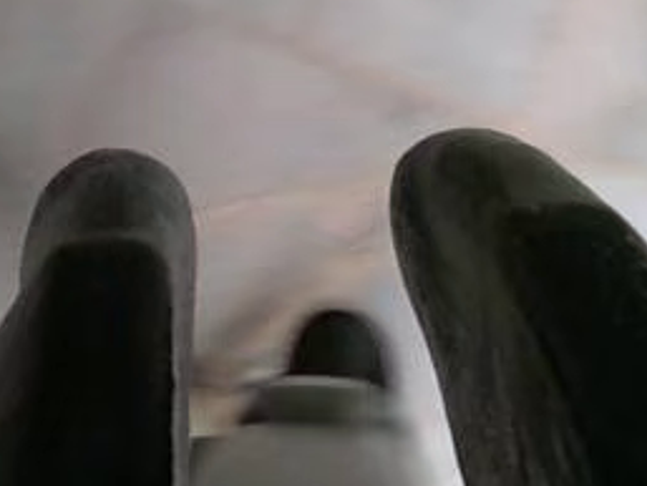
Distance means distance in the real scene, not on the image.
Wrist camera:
Q1. Measure the point at (504, 114) to the point at (396, 23), straight line.
A1. approx 8.5 centimetres

Q2. Tell me how far into the scene the point at (358, 84) sits, measured from the camera.
A2. That's 63.4 centimetres.

Q3. What is the depth value of the point at (519, 8)?
A3. The camera is 62.7 centimetres from the point at (519, 8).

Q4. From the camera, how far is the point at (46, 99)?
A4. The camera is 64.4 centimetres from the point at (46, 99).

Q5. Work out how far the point at (633, 104) is from the camera's viewpoint.
A5. Looks like 62.3 centimetres.

